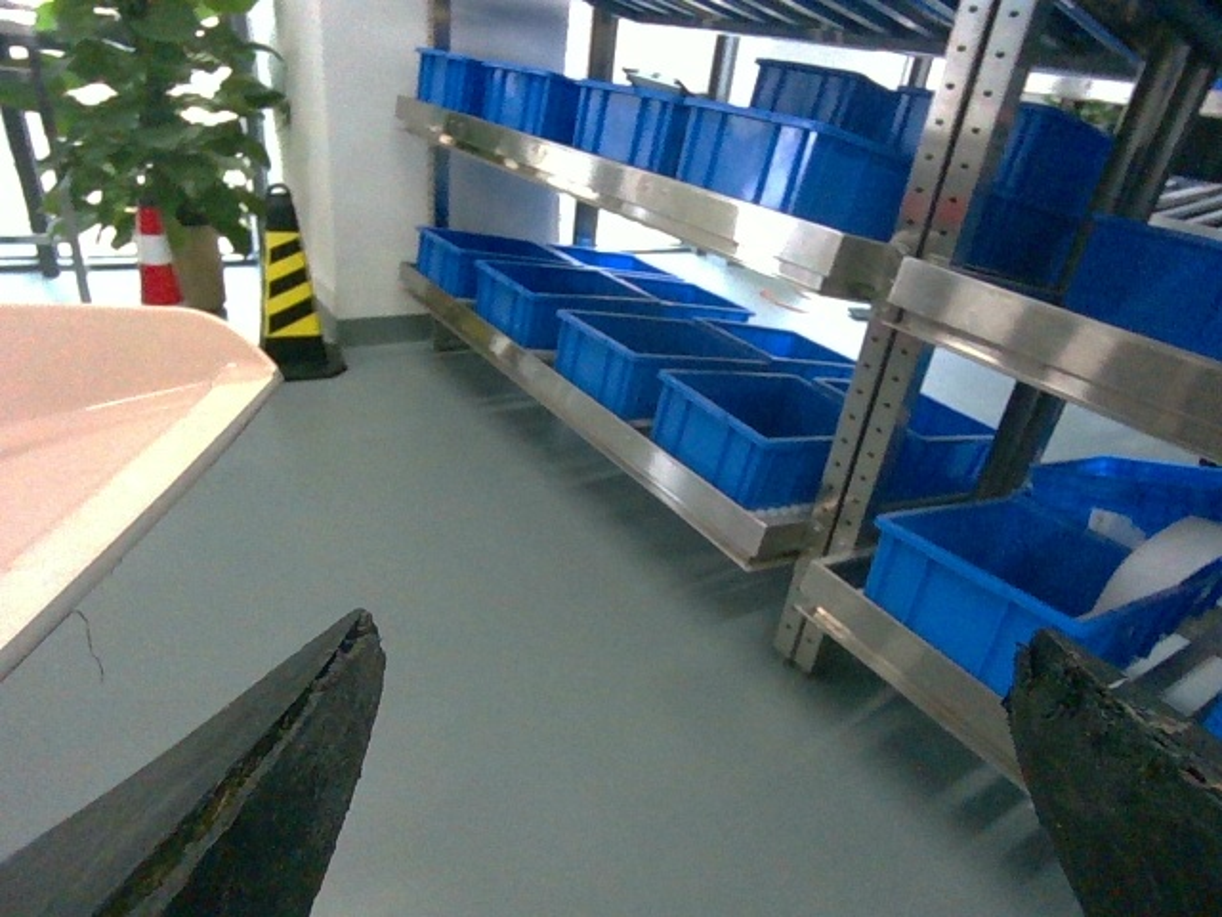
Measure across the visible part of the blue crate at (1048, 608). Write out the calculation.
Actual span ≈ 50.9 cm
Edge pixels: (879, 547), (1152, 646)
Span in the image = √((1152 - 879)² + (646 - 547)²) = 290 px
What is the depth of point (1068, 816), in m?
0.108
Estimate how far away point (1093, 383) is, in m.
0.976
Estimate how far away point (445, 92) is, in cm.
239.5
